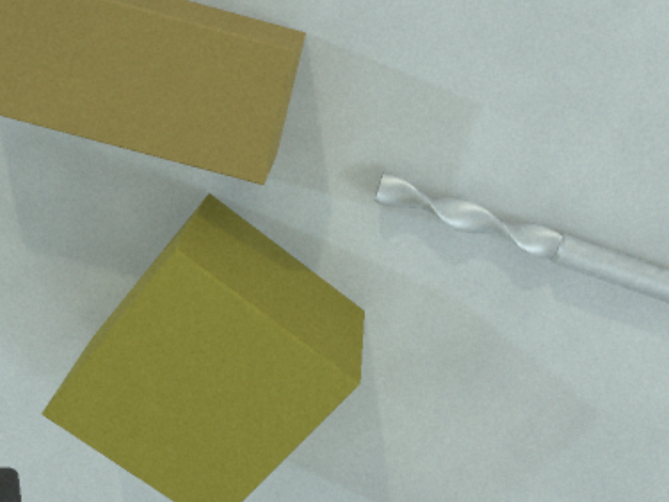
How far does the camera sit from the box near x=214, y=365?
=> 22 cm
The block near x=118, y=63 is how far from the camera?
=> 21 cm
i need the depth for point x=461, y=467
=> 29 cm
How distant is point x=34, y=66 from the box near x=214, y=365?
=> 9 cm
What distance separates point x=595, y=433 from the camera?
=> 28 cm
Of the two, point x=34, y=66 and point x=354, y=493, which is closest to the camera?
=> Point x=34, y=66
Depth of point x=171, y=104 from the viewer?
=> 21 cm
